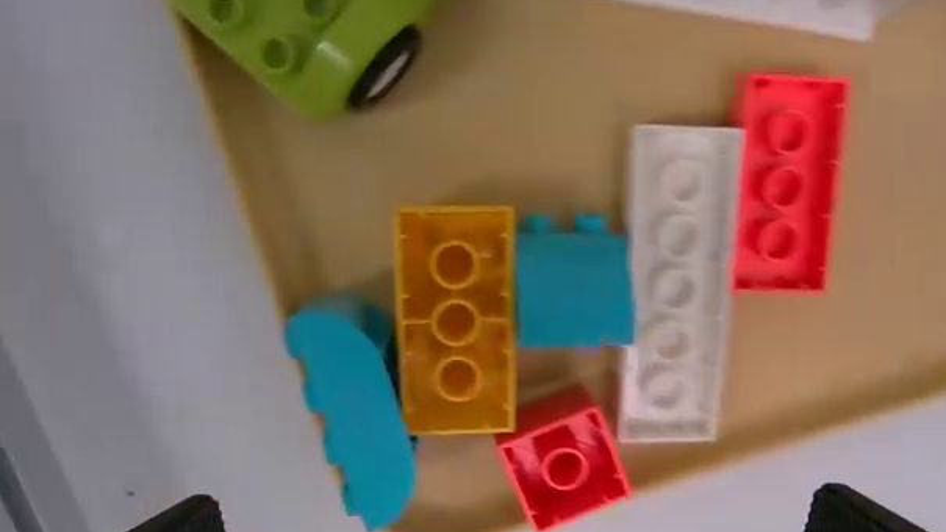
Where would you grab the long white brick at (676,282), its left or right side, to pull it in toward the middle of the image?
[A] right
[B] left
B
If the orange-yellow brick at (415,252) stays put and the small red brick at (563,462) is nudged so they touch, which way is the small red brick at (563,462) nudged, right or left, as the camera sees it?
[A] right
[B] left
B
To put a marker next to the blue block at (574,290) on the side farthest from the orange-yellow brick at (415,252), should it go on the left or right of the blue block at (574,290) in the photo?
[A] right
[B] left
A
